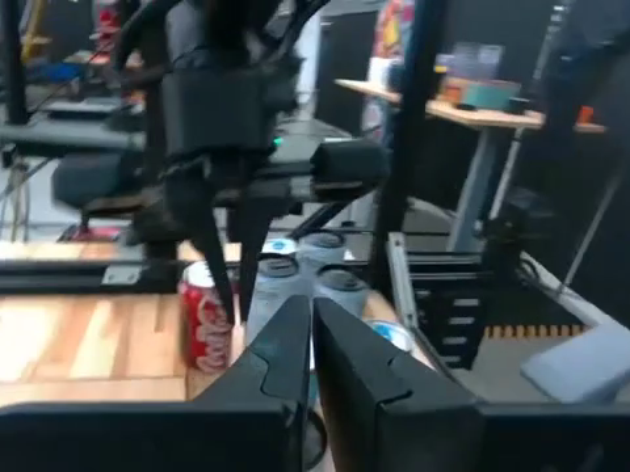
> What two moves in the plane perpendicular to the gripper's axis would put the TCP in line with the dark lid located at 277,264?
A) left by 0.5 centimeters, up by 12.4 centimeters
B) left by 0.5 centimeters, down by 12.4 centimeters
B
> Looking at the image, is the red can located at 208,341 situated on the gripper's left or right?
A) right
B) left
B
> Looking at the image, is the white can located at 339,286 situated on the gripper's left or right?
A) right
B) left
A
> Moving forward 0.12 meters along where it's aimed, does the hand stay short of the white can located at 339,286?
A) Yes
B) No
A
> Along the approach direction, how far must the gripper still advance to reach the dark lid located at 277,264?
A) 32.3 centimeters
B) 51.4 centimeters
A
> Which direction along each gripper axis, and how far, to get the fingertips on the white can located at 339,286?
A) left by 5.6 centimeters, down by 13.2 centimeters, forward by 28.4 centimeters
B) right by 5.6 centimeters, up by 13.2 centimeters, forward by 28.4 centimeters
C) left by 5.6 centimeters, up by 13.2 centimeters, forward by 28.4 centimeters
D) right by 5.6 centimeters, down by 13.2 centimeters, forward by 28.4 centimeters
D
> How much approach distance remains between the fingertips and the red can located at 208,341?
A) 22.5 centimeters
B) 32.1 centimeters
B
